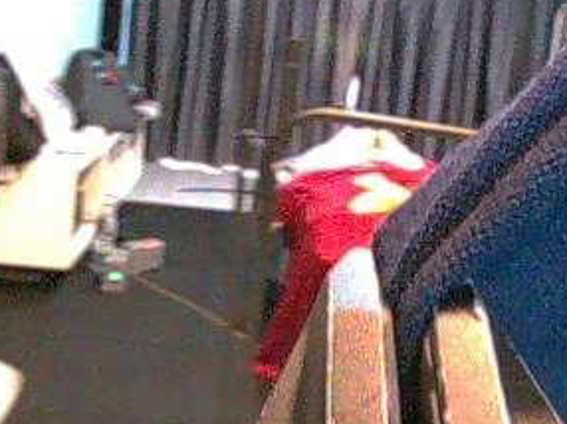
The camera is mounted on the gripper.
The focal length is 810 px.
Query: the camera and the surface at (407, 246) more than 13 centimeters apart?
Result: No.
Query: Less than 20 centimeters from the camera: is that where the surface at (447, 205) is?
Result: Yes.
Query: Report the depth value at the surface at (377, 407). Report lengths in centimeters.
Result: 7.7 centimeters or so.
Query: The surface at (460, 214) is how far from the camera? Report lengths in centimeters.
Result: About 8.9 centimeters from the camera.
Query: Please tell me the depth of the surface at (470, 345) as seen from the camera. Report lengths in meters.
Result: The surface at (470, 345) sits about 0.084 meters away.
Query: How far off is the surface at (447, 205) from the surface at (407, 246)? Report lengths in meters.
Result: Roughly 0.006 meters.
